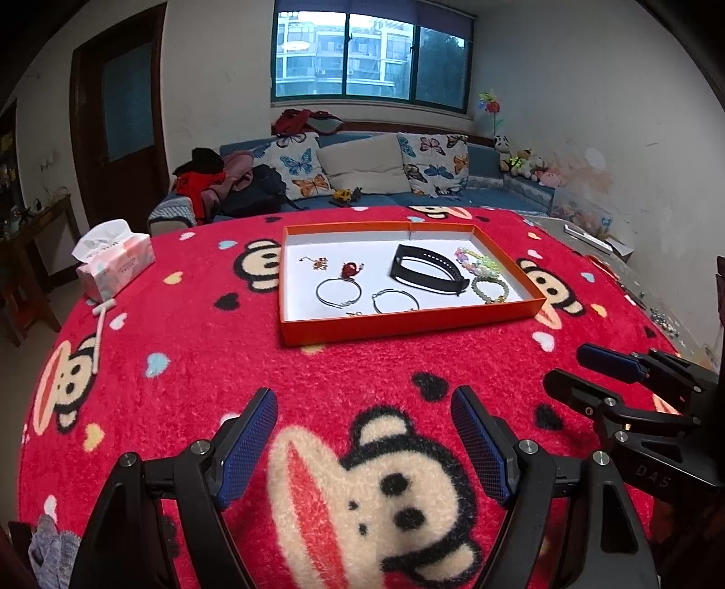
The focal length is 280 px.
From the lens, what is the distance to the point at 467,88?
7.143ft

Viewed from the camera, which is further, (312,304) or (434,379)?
(312,304)

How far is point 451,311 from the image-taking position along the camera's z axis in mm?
258

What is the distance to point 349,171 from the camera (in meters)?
1.64

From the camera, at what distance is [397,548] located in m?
0.12

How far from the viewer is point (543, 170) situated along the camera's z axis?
1702 mm

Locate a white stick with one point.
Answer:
(100, 330)

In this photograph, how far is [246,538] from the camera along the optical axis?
12.1cm

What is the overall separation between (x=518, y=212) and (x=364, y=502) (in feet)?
6.50

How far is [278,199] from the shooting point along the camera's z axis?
4.238 ft

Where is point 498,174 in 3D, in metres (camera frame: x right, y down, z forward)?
(1.179, -1.226, 2.008)

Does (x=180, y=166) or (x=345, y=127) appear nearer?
(x=180, y=166)

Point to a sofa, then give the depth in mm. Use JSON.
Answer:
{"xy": [385, 199], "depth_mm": 1577}

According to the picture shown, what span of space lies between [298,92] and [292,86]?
0.304 feet

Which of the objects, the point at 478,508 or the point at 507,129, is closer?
the point at 478,508

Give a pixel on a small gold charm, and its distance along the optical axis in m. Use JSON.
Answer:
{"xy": [320, 263], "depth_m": 0.344}

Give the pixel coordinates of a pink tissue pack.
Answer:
[113,263]

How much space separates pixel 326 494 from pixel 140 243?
419mm

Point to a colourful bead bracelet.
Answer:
(480, 265)

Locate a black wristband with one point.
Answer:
(428, 269)

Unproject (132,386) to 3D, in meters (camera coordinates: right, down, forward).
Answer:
(-0.221, 0.069, 0.191)

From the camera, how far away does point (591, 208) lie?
132.2 cm

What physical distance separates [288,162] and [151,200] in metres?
1.24
